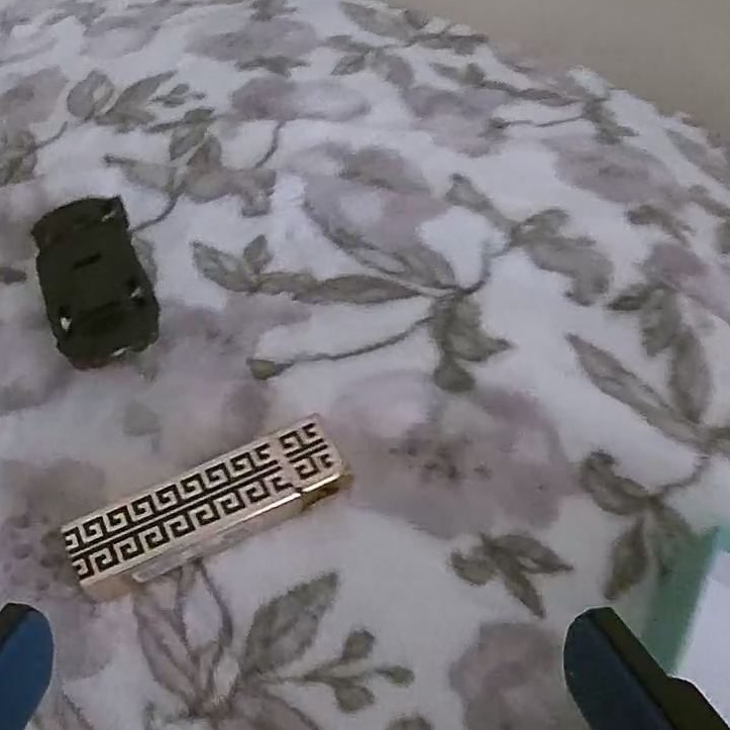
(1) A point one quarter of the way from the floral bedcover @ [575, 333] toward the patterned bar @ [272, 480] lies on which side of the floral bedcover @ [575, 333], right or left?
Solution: left
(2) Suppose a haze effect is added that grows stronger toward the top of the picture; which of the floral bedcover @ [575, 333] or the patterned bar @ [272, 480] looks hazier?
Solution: the floral bedcover
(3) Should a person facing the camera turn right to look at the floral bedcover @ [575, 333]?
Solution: no
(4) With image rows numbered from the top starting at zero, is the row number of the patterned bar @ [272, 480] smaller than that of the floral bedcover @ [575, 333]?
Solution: no
